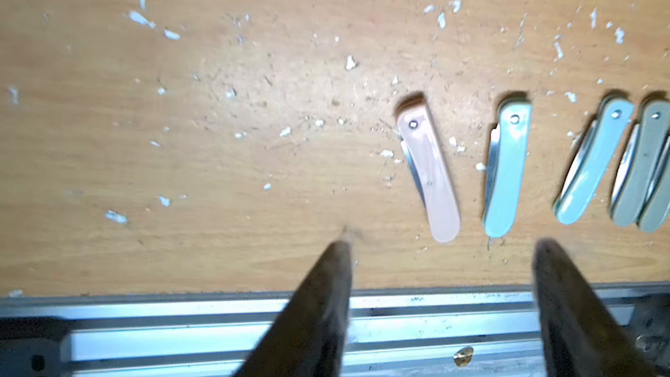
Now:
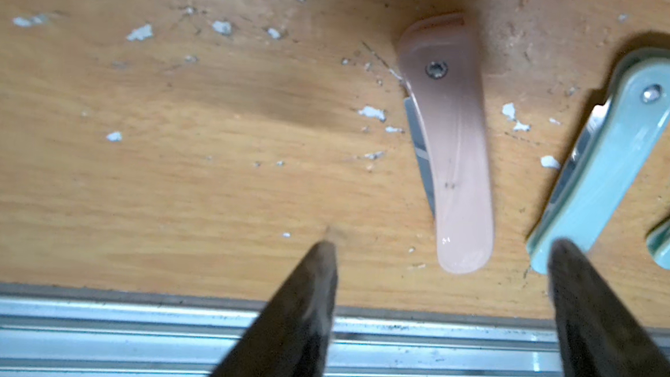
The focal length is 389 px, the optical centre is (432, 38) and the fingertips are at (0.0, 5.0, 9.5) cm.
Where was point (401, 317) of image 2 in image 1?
[418, 292]
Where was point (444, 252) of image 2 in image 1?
[436, 234]
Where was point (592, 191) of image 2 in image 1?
[504, 181]
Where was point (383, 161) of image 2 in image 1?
[395, 180]
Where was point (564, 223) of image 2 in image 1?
[494, 204]
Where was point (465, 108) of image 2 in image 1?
[431, 143]
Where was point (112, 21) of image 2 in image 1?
[274, 128]
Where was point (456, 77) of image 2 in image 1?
[423, 128]
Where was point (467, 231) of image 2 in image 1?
[444, 214]
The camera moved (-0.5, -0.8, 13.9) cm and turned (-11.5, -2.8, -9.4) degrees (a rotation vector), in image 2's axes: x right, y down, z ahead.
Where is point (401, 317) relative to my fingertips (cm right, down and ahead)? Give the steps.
Match in image 1: (418, 292)
Lens distortion: small
Without the rotation = (418, 292) rotated by (11.5, 2.8, 9.4) degrees = (406, 189)
Parallax in y = 189 − 317 = -128 px
Pixels from centre = 189 − 38 = 151 px
Depth = (focal length × move down − pixels from centre × move ahead) / parallax = (389 × (-0.8) − 151 × 13.9) / (-128) = (-311.2 − 2098.9) / (-128) = -2410.1 / (-128) = 18.8 cm
Right of the camera ≈ -1.5 cm
Down from the camera ≈ 12.6 cm
From the fingertips = (right, down, depth) − fingertips = (-1.5, 12.6, 18.8) − (0.0, 5.0, 9.5) = (-1.5, 7.6, 9.3) cm
If I closed now, would that point be between the fingertips? no
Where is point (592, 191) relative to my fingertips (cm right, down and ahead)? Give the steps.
Match in image 1: (504, 181)
Lens distortion: small
Without the rotation = (504, 181) rotated by (11.5, 2.8, 9.4) degrees = (502, 109)
Parallax in x = 502 − 592 = -90 px
Pixels from centre = 502 − 432 = 70 px
Depth = (focal length × move right − pixels from centre × move ahead) / parallax = (389 × (-0.5) − 70 × 13.9) / (-90) = (-194.5 − 973) / (-90) = -1167.5 / (-90) = 13.0 cm
Right of the camera ≈ 5.4 cm
Down from the camera ≈ 4.8 cm
From the fingertips = (right, down, depth) − fingertips = (5.4, 4.8, 13.0) − (0.0, 5.0, 9.5) = (5.4, -0.2, 3.5) cm
If I closed now, would that point be between the fingertips? no
